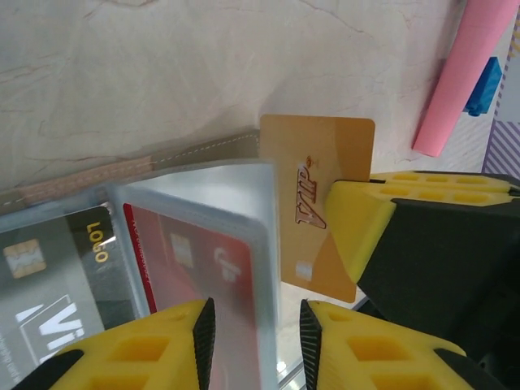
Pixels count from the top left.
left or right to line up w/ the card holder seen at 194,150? Left.
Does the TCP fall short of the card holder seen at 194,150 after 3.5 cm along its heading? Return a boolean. True
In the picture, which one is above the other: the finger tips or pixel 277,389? The finger tips.
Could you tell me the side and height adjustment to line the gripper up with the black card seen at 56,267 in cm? 6.8 cm to the left and 0.3 cm up.
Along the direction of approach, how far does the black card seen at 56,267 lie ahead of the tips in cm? ~1.8 cm.
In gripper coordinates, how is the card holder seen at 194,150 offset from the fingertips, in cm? 2.7 cm to the left, 3.0 cm up and 6.4 cm forward.
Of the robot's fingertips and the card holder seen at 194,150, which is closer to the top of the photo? The card holder seen at 194,150.
